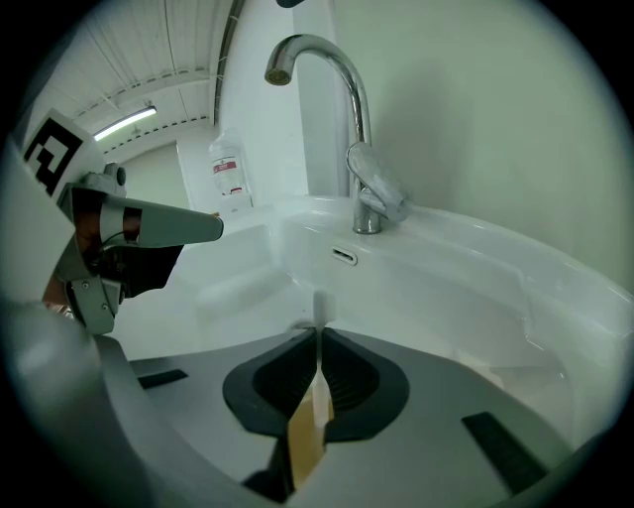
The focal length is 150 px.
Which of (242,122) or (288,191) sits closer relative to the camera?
(288,191)

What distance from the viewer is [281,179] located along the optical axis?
552 millimetres

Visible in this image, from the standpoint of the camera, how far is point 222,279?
14.60 inches

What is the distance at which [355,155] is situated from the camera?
18.3cm

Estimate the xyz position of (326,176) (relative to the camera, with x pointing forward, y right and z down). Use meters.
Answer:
(0.438, 0.024, -0.244)

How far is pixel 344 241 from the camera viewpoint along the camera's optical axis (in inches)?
8.84

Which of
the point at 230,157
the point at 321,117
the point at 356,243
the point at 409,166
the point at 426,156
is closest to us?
the point at 356,243

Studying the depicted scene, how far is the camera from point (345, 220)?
0.988 ft

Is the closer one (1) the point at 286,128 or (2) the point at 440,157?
(2) the point at 440,157

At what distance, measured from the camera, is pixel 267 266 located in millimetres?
430

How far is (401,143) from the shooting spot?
0.967 feet

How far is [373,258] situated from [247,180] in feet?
4.36

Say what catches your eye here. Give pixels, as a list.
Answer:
- tan translucent plastic cup [306, 436]
- slim white plastic toothbrush [319, 306]

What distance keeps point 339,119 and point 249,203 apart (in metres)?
1.04

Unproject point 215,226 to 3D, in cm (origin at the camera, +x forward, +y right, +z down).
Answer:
(12.9, -10.1, -2.7)

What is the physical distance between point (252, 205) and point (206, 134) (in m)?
3.56

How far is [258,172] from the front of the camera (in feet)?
2.64

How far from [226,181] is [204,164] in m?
3.12
